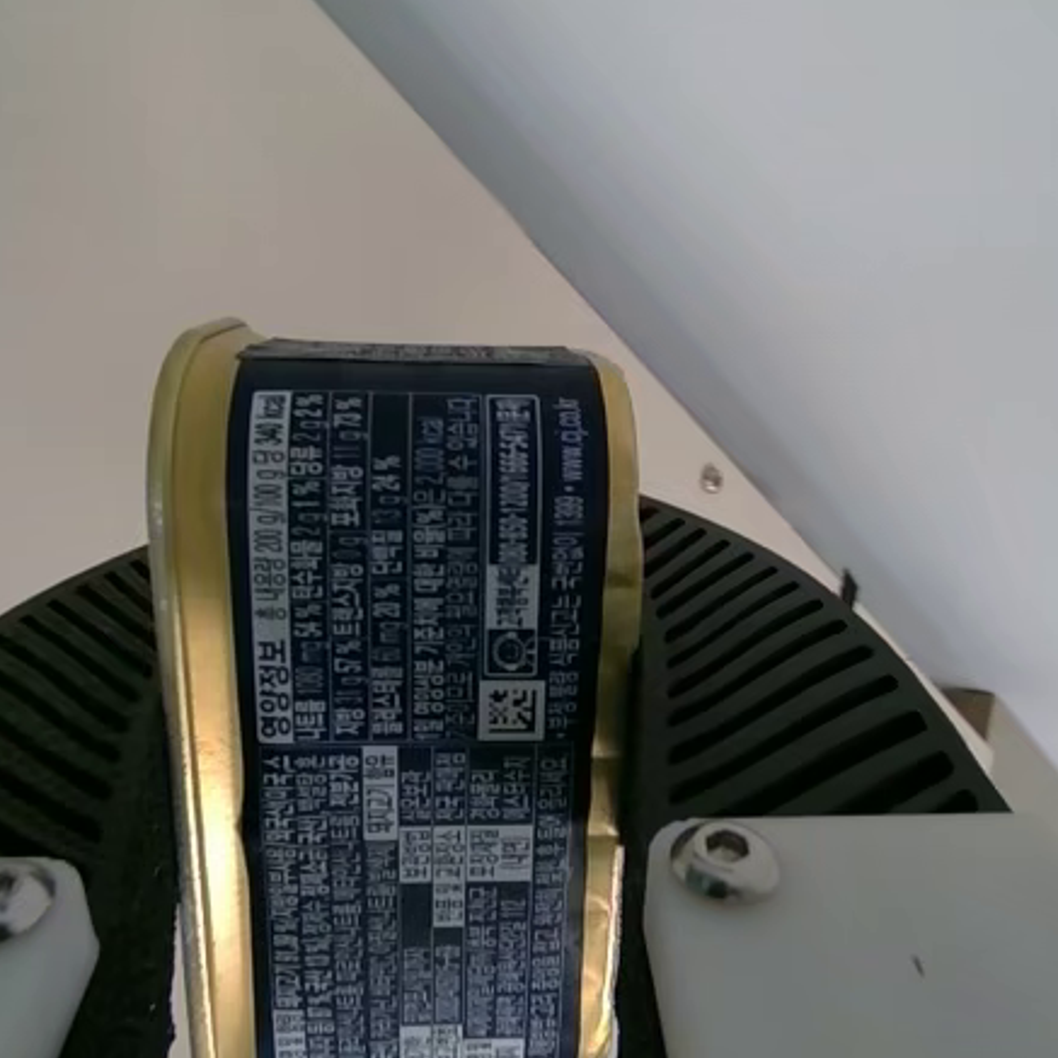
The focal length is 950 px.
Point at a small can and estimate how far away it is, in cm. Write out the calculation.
Pixel: (398, 541)
Opposite edges: (168, 712), (623, 688)
Size in pixels = sqrt((623 - 168)^2 + (712 - 688)^2) = 456 px
Actual size ≈ 4.7 cm
Depth = focal length * actual size / size in pixels = 950 * 4.7 / 456 = 9.8 cm
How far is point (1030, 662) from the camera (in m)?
0.660
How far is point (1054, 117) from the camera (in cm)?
31.9
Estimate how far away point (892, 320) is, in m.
0.435
